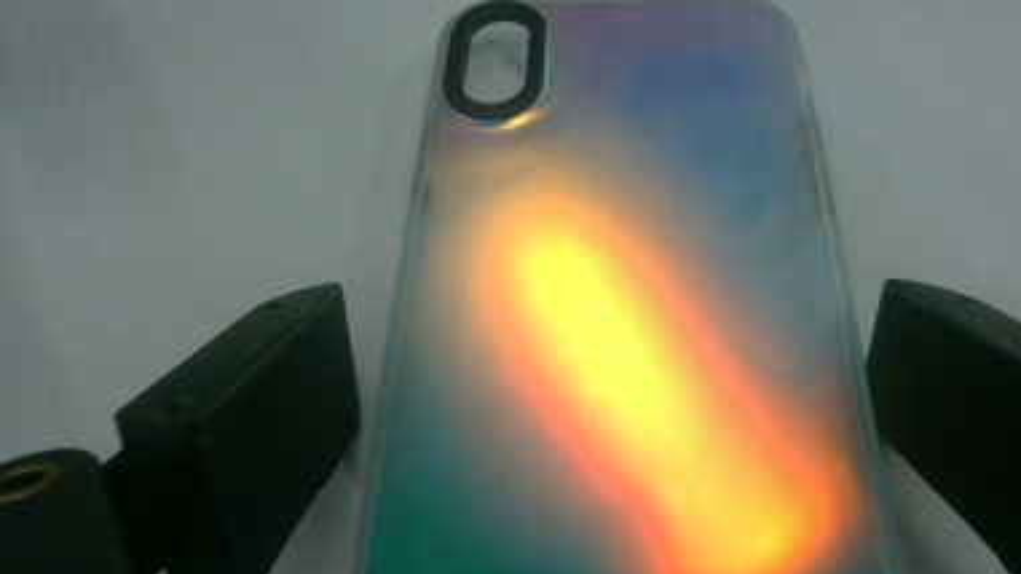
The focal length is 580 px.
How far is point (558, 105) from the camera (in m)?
0.102
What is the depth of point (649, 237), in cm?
9.0
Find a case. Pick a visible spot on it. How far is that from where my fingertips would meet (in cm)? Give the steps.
Where the fingertips would meet: pixel (613, 355), depth ≈ 11.2 cm
Case: pixel (631, 269), depth ≈ 8.7 cm
Forward = object depth − fingertip depth = 8.7 − 11.2 = -2.5 cm
Right of the fingertips ≈ 0.1 cm
Down from the fingertips ≈ -1.4 cm
Distance = √(forward² + right² + down²) = √((-2.5)² + 0.1² + (-1.4)²) = 2.9 cm
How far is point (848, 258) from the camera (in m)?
0.108
